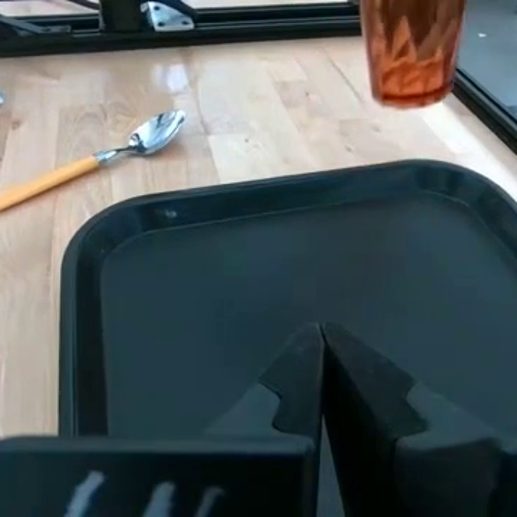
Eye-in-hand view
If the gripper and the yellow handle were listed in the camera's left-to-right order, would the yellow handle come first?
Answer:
yes
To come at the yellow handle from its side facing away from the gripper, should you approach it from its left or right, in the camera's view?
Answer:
left
